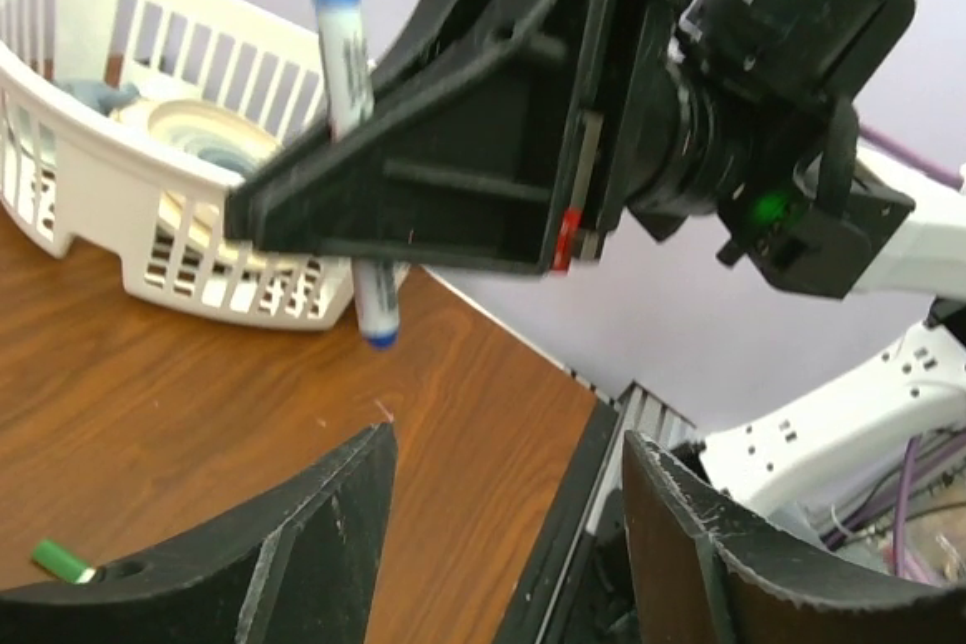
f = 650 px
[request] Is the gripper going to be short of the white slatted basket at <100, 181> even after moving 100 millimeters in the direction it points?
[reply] yep
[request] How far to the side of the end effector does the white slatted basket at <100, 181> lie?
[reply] 294 millimeters left
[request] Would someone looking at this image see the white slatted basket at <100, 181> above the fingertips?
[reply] yep
